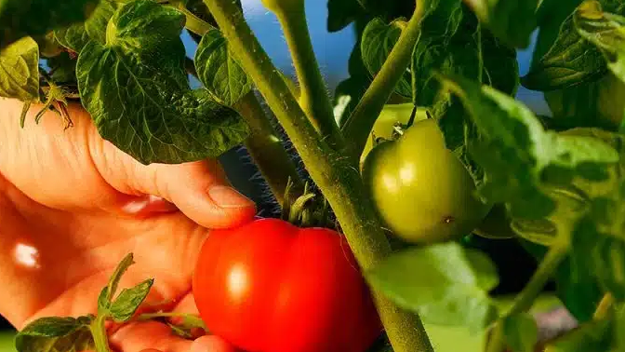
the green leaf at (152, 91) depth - 54 cm
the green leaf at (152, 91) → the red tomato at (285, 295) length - 12 cm
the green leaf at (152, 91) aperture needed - 4 cm
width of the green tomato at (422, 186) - 5 cm
